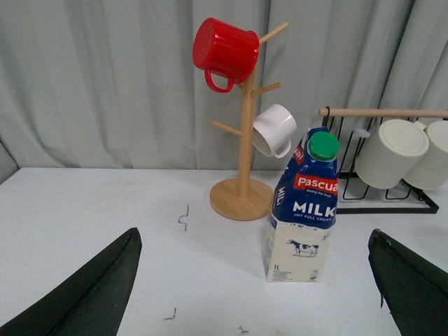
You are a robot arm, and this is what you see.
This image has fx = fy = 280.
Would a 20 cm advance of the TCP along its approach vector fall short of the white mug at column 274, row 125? Yes.
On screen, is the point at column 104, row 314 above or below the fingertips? Below.
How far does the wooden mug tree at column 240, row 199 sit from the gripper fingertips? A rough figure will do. Roughly 43 cm.
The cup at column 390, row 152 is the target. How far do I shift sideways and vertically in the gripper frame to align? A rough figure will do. 25 cm right; 11 cm down.
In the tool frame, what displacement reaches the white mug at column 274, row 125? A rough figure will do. 8 cm right; 10 cm down; 37 cm forward.
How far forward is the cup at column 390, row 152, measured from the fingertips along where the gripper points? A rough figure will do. Roughly 30 cm.
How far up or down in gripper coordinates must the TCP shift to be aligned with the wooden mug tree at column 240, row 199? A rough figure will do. 24 cm down.
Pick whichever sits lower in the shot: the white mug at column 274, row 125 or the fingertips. The fingertips.
